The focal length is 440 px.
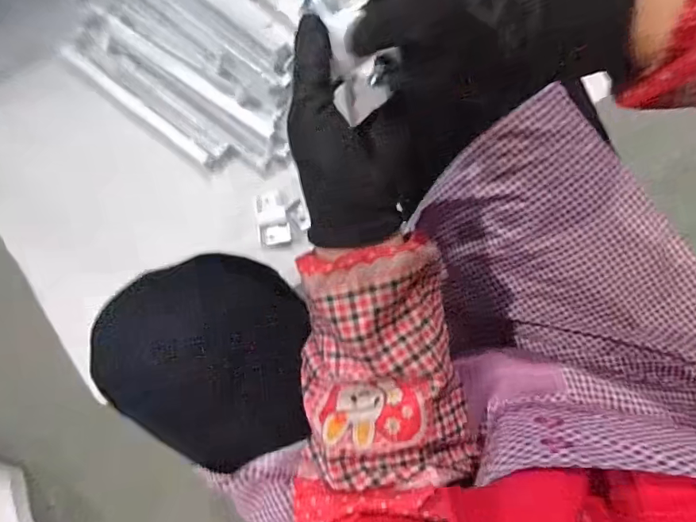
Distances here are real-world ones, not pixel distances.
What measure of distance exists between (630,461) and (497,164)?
0.225 meters

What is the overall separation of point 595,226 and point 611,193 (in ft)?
0.089

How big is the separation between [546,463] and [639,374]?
240 mm

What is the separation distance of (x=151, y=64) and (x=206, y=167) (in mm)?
211

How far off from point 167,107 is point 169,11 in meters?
0.160

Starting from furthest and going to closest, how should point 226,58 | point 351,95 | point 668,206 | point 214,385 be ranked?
1. point 668,206
2. point 226,58
3. point 214,385
4. point 351,95

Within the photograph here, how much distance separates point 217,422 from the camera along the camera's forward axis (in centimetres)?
40.1

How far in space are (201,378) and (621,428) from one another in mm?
320

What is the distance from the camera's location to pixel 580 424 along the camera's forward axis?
229mm

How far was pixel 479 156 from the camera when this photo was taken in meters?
0.351

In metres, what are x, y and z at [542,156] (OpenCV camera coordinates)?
(0.148, -0.079, 0.337)

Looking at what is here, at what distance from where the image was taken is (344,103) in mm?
268

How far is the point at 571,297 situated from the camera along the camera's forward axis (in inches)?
14.70

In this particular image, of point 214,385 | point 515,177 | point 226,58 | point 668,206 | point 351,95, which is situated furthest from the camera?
point 668,206

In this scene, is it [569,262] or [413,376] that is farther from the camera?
[569,262]

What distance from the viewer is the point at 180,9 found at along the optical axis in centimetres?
75.2

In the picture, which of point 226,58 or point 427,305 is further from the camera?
point 226,58

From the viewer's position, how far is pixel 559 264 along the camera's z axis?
1.209 feet

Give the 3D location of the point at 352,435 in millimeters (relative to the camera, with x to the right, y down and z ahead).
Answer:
(3, 114, 290)

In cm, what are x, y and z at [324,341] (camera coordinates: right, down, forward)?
(-1.5, 5.3, 29.4)

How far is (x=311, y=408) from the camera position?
309 millimetres

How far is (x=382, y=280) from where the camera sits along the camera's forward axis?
0.881ft

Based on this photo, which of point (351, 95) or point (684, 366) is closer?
point (351, 95)
